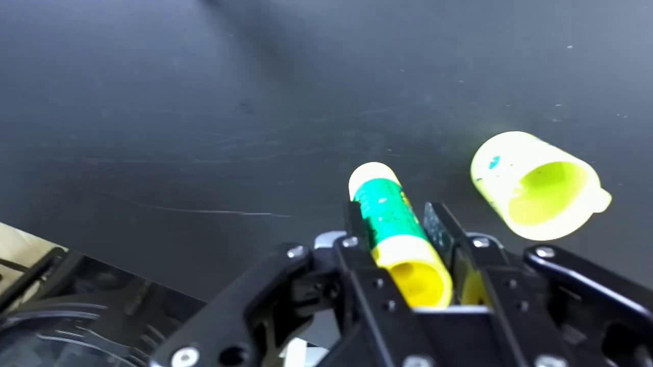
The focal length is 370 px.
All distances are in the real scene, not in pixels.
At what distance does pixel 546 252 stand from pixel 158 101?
0.41 metres

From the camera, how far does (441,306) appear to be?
0.11 metres

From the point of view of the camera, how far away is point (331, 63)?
398mm

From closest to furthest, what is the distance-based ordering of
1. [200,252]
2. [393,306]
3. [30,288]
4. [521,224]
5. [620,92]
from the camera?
[393,306] < [521,224] < [620,92] < [200,252] < [30,288]

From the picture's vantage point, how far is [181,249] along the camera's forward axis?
49.1 centimetres

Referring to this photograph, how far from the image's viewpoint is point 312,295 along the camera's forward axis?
101mm

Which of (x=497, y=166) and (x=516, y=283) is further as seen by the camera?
(x=497, y=166)

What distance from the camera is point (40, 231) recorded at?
486 mm

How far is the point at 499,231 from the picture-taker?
475 mm

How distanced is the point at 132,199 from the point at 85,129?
9.6 cm

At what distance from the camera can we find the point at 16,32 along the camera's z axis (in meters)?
0.39

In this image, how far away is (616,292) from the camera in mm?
99

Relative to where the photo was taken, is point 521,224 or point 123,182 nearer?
point 521,224

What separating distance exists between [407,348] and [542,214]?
0.38m

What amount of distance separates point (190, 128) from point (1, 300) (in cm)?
68.9

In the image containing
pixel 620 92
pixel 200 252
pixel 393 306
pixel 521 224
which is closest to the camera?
pixel 393 306

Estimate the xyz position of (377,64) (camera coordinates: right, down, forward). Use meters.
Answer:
(0.053, -0.128, 0.397)

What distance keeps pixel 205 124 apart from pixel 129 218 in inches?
6.51

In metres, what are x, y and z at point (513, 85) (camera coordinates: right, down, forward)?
(0.200, -0.108, 0.403)

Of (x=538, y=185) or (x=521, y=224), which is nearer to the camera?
(x=521, y=224)

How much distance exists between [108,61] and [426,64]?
13.31 inches

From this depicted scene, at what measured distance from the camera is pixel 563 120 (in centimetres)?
41.7

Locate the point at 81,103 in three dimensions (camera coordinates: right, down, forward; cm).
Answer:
(-27.5, -9.2, 41.8)
